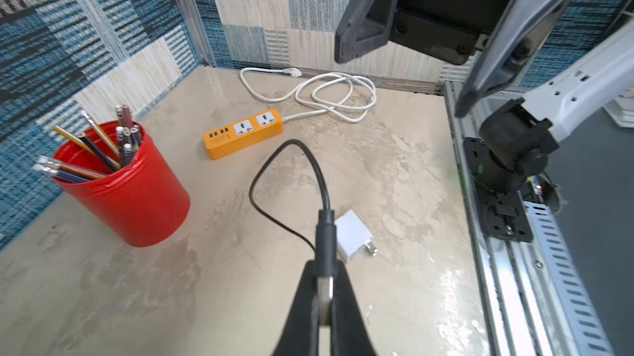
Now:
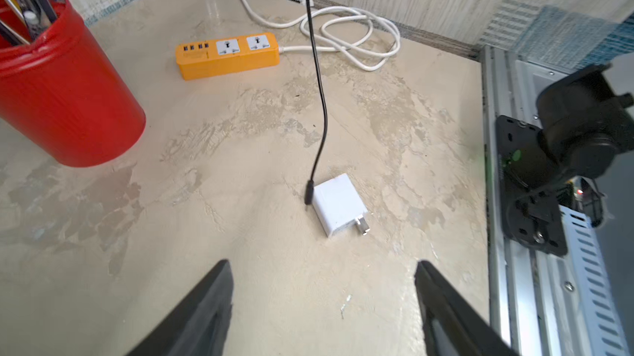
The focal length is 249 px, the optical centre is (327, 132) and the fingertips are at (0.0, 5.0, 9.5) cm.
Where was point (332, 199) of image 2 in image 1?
[344, 232]
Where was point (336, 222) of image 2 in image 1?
[350, 249]
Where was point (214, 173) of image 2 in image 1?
[250, 230]
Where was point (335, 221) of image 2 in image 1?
[349, 248]
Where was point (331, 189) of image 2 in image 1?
[342, 224]
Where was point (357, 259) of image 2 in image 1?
[372, 275]
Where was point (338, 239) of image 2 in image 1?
[355, 262]
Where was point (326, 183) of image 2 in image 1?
[338, 220]
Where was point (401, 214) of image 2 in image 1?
[400, 233]
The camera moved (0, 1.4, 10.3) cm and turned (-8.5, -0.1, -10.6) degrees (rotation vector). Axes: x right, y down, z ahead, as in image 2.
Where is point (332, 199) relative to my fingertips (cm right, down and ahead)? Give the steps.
Same point in image 1: (344, 232)
Lens distortion: small
With the camera's turn undone = (344, 232) rotated by (8.5, 0.1, 10.6) degrees = (329, 193)
Disparity in y = 193 − 199 = -6 px, too small to triangulate
Depth by eye ≈ 28.2 cm
Right of the camera ≈ 0.6 cm
Down from the camera ≈ 7.1 cm
Offset = (right, down, depth) − fingertips = (0.6, 7.1, 28.2) − (0.0, 5.0, 9.5) = (0.6, 2.1, 18.7) cm
Between the fingers? no
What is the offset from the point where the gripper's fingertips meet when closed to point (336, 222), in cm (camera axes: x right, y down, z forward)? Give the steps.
Same point in image 1: (350, 249)
Lens distortion: small, but non-square pixels can throw off triangulation
Depth by eye ≈ 26.9 cm
Right of the camera ≈ 1.0 cm
Down from the camera ≈ 9.1 cm
Offset = (right, down, depth) − fingertips = (1.0, 9.1, 26.9) − (0.0, 5.0, 9.5) = (1.0, 4.1, 17.4) cm
Between the fingers? no
